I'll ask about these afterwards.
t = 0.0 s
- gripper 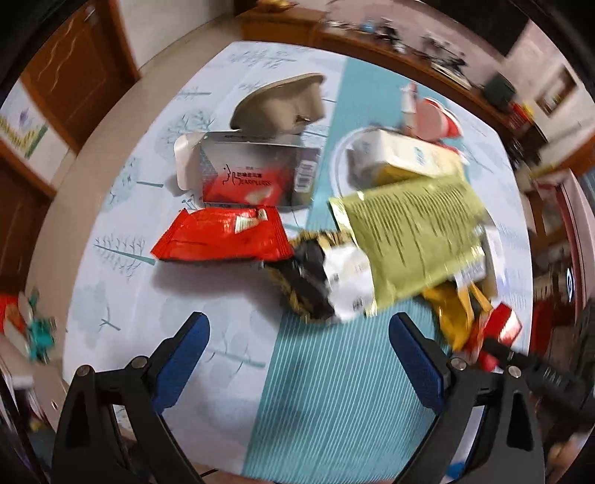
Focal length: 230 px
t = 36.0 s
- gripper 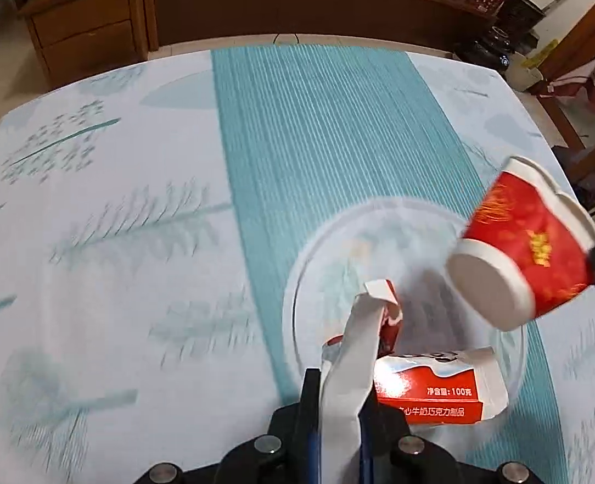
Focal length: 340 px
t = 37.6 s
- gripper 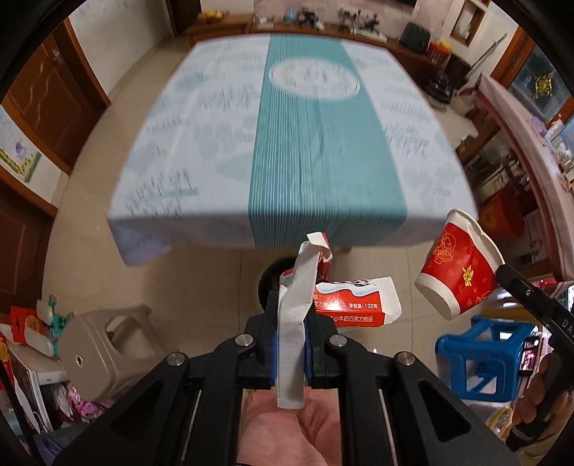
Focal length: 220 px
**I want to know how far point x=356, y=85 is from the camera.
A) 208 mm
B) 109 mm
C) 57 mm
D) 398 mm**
D

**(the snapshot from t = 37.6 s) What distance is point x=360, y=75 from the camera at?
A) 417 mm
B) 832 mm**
A

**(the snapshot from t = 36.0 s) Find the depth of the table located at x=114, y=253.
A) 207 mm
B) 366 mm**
A

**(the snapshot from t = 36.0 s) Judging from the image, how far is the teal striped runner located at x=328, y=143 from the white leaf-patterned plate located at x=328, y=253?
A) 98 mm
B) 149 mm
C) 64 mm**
A

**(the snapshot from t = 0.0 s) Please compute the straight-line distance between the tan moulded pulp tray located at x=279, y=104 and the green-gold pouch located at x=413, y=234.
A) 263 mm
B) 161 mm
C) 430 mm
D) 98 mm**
B

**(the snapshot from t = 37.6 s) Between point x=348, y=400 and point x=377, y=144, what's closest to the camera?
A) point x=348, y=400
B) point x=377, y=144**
A

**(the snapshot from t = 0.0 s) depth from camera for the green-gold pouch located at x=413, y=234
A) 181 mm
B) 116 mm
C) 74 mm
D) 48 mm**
A

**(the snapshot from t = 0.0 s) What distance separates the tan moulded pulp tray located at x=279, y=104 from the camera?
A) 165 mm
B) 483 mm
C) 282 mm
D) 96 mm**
A

